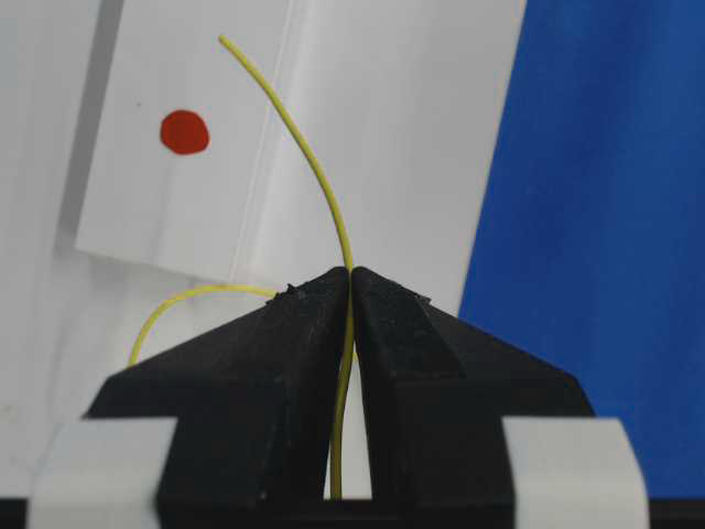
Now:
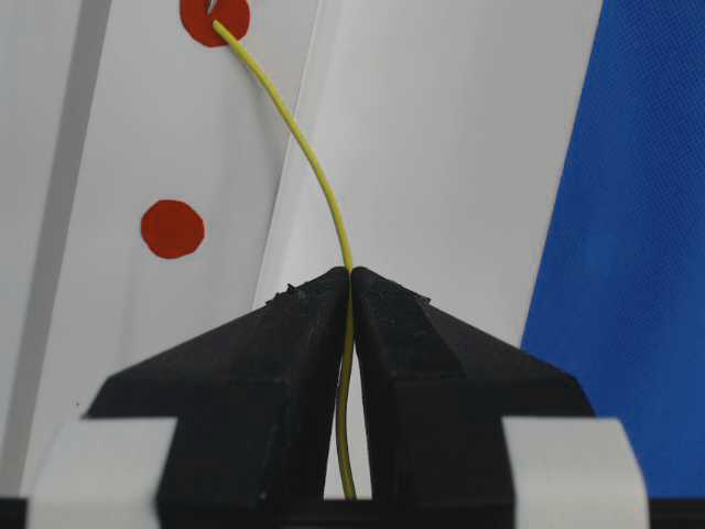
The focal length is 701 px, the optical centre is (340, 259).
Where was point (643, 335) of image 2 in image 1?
[606, 88]
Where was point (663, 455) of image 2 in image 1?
[626, 194]
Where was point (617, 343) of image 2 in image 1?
[584, 95]
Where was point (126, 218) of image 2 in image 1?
out of view
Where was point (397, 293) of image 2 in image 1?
on the gripper
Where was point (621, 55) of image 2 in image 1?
out of view
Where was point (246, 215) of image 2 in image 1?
out of view
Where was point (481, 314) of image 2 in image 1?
[471, 63]
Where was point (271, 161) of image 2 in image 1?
out of view
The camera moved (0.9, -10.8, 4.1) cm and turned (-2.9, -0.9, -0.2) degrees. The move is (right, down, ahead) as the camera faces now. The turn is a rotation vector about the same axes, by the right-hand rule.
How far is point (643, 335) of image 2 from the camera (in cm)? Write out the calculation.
Same point in image 1: (606, 88)
Lens distortion: small
Corrected for the turn = (606, 88) rotated by (2.9, 0.9, 0.2) degrees = (623, 50)
Disparity in y = 50 − 335 = -285 px
Pixels from centre = 50 − 259 = -209 px
Depth = (focal length × move down − pixels from centre × move ahead) ÷ disparity = (701 × (-10.8) − (-209) × 4.1) ÷ (-285) = (-7570.8 − (-856.9)) ÷ (-285) = -6713.9 ÷ (-285) = 23.6 cm
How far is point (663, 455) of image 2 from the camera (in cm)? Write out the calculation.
Same point in image 1: (626, 194)
Lens distortion: small
Corrected for the turn = (626, 194) rotated by (2.9, 0.9, 0.2) degrees = (641, 158)
Disparity in y = 158 − 455 = -297 px
Pixels from centre = 158 − 259 = -101 px
Depth = (focal length × move down − pixels from centre × move ahead) ÷ disparity = (701 × (-10.8) − (-101) × 4.1) ÷ (-297) = (-7570.8 − (-414.1)) ÷ (-297) = -7156.7 ÷ (-297) = 24.1 cm
